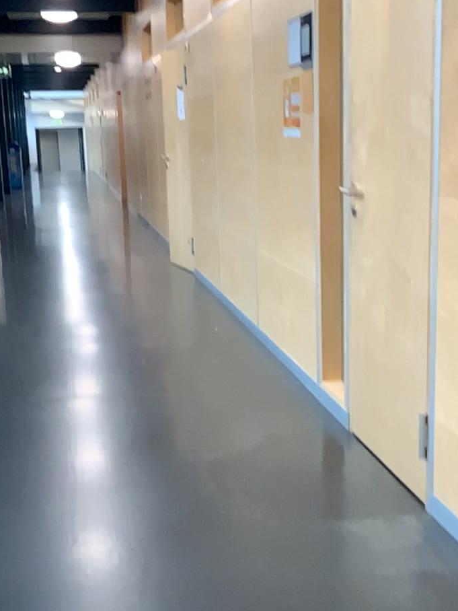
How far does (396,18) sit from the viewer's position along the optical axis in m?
3.88

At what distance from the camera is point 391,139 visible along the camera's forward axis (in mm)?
3957

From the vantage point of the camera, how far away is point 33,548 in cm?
343

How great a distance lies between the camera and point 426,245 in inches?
141

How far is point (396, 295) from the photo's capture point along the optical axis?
393cm

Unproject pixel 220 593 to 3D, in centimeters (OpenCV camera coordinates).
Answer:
(-3, 83, 305)

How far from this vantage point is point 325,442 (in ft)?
15.1

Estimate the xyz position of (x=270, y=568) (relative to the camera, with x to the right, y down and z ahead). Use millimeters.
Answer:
(127, 803, 3232)

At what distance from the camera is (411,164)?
3.67 metres

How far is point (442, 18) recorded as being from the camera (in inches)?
134

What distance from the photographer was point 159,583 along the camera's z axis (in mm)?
3132
